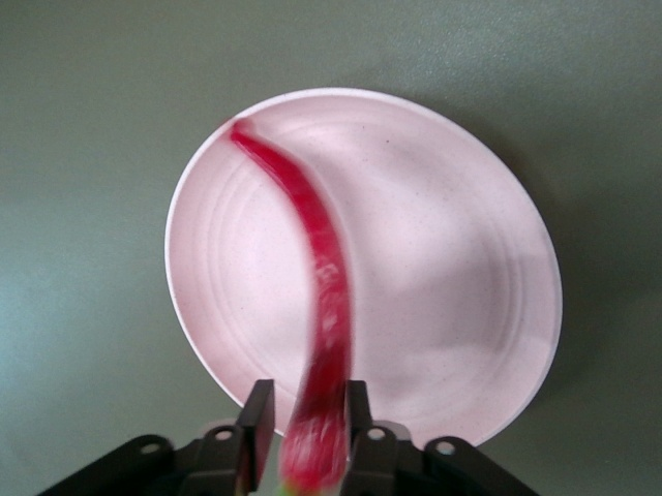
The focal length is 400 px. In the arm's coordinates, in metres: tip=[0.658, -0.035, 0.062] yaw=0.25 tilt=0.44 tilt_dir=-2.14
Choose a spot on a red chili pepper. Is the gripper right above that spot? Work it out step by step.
Red chili pepper: at (313, 448)
Where the gripper would land: (309, 403)
Error right in the image: about 0.008 m
Error up in the image: about -0.003 m
Image right, in the arm's axes = (cos(yaw), sin(yaw)) = (cos(0.25), sin(0.25)) = (0.969, 0.247)
Image up, in the arm's axes = (-sin(yaw), cos(yaw)) = (-0.247, 0.969)
Move = error right * image right + error up * image up = 0.008 * (0.969, 0.247) + (-0.003) * (-0.247, 0.969) = (0.008, -0.001) m
New position = tip + move = (0.658, -0.035) + (0.008, -0.001) = (0.666, -0.036) m
Distance to move = sqrt(0.008^2 + (-0.001)^2) = 0.008 m
Lined up (within 0.02 m)? 0.008 < 0.02, so yes
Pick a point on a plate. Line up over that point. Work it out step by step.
Plate: at (449, 250)
Where the gripper would land: (309, 403)
Error right in the image: about 0.047 m
Error up in the image: about 0.052 m
Image right, in the arm's axes = (cos(yaw), sin(yaw)) = (cos(0.25), sin(0.25)) = (0.969, 0.247)
Image up, in the arm's axes = (-sin(yaw), cos(yaw)) = (-0.247, 0.969)
Move = error right * image right + error up * image up = 0.047 * (0.969, 0.247) + 0.052 * (-0.247, 0.969) = (0.033, 0.062) m
New position = tip + move = (0.658, -0.035) + (0.033, 0.062) = (0.691, 0.027) m
Distance to move = sqrt(0.033^2 + 0.062^2) = 0.070 m
Lined up before moving (within 0.02 m)? 0.070 >= 0.02, so no
